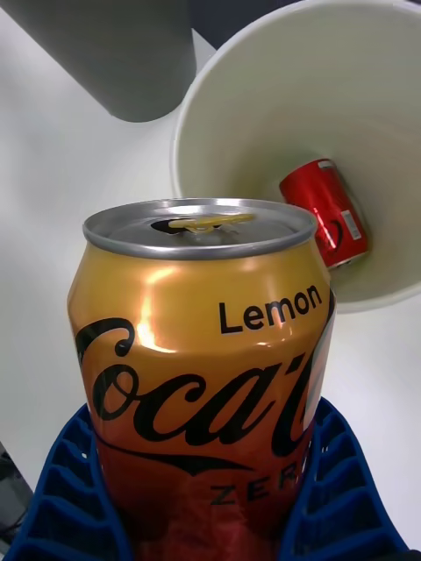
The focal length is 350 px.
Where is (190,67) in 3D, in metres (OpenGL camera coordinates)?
(-0.022, 0.298, -0.469)

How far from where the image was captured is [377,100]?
28.5 cm

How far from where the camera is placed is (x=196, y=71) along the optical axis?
498 mm

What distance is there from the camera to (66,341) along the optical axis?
0.488 metres

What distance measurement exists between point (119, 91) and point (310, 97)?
244 mm

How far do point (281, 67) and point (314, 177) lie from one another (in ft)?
0.430

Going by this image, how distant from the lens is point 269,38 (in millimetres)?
242

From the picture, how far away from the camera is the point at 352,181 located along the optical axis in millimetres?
388

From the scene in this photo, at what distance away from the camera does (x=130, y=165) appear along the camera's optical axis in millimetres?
502

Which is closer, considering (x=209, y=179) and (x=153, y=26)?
(x=209, y=179)

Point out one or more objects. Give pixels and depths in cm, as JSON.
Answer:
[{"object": "red can", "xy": [326, 212], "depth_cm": 36.8}]

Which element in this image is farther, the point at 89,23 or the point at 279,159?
the point at 279,159

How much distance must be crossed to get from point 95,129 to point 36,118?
0.108 m

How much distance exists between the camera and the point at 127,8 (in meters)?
0.314

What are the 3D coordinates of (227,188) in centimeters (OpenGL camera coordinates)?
(2.1, 9.6, -34.7)

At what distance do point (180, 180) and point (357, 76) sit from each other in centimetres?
17.3

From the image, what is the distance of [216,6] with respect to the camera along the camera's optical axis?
50.7 cm

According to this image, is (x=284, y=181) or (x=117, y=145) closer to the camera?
(x=284, y=181)
